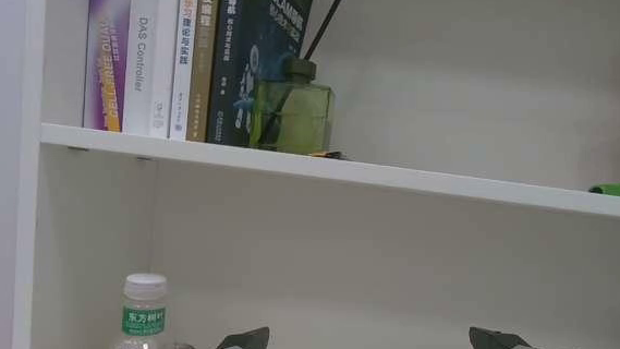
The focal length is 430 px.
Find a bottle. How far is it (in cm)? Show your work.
Location: (292, 110)
Edges: (254, 101), (332, 109)
Size in pixels = sqrt((332 - 254)**2 + (109 - 101)**2) = 78 px
True size ~ 9.3 cm
Depth = focal length * true size / size in pixels = 430 * 9.3 / 78 = 51.3 cm
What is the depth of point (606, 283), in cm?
64.6
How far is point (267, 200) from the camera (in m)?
0.64
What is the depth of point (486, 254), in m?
0.65
